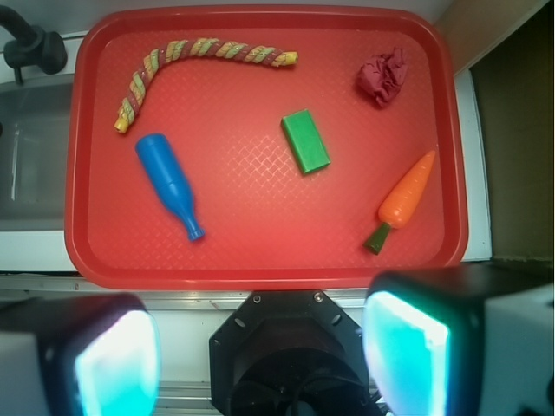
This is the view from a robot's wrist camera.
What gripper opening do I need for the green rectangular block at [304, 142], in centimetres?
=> roughly 3.1 centimetres
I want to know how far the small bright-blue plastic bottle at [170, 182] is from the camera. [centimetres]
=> roughly 26.5 centimetres
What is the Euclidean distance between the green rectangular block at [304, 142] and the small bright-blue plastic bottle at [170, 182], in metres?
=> roughly 0.136 metres
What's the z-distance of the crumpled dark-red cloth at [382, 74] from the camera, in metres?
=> roughly 0.280 metres
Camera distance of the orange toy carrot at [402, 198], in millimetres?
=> roughly 282 millimetres
